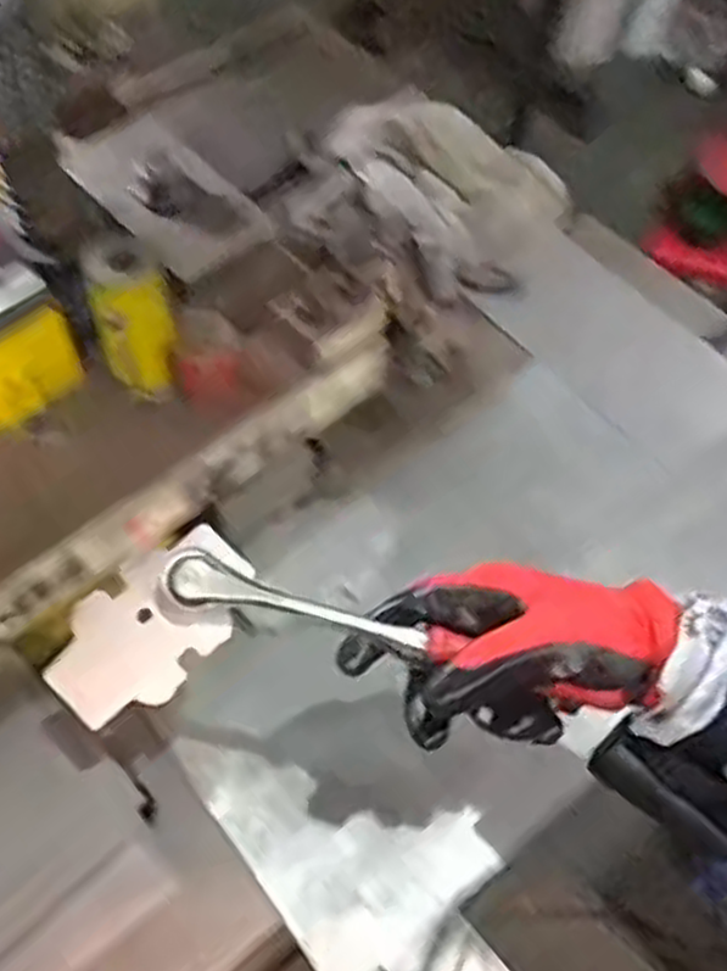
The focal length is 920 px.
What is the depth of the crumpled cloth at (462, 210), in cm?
80.3
